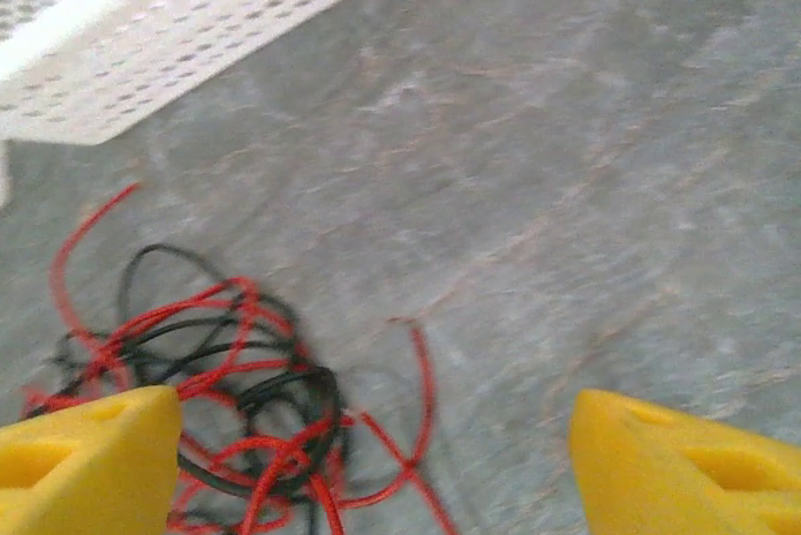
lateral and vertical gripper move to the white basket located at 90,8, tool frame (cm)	10.1 to the left, 5.8 up
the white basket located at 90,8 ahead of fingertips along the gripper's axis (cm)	12.8
